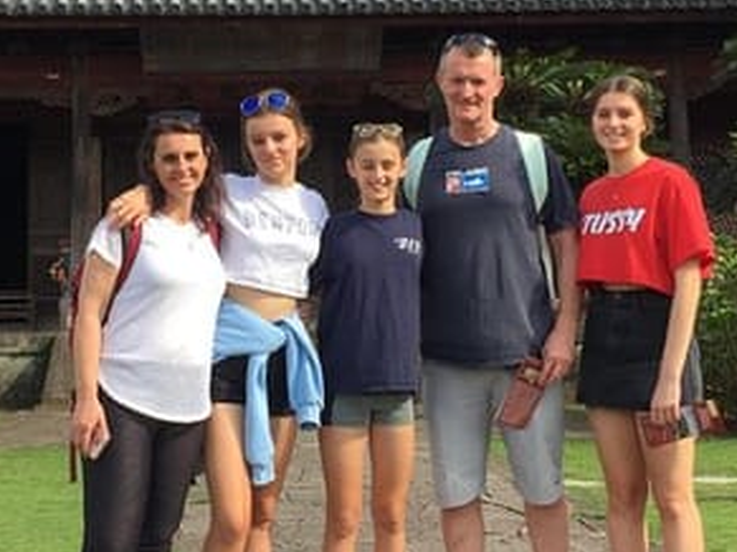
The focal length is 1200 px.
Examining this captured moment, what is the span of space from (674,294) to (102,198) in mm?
12552

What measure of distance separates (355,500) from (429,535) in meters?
2.34

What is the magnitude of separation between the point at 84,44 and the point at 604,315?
10.7 meters

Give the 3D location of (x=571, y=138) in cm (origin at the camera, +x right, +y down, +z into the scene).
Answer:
(179, -123, 1076)

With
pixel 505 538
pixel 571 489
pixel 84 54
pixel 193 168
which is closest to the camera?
pixel 193 168

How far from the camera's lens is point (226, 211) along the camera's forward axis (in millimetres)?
3450

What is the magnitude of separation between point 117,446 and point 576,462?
5510mm

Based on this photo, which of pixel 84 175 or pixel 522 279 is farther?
pixel 84 175

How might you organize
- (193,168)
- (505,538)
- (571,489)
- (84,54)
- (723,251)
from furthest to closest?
(84,54) → (723,251) → (571,489) → (505,538) → (193,168)

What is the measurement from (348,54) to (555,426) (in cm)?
1034

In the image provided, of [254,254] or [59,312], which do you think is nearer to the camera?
[254,254]

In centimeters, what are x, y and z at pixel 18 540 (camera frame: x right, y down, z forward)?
(-167, 126, 572)

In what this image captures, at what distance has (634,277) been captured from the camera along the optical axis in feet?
11.8

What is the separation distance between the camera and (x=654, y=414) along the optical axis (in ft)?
11.7

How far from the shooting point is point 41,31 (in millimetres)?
13139

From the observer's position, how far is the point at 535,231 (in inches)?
147

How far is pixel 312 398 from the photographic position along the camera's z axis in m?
3.47

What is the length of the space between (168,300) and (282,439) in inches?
23.4

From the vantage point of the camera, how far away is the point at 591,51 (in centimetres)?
1395

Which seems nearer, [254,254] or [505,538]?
[254,254]

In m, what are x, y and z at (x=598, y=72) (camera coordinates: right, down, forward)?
(2.17, -1.94, 11.44)

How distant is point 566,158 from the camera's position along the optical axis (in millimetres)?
10751

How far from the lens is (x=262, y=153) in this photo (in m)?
3.48
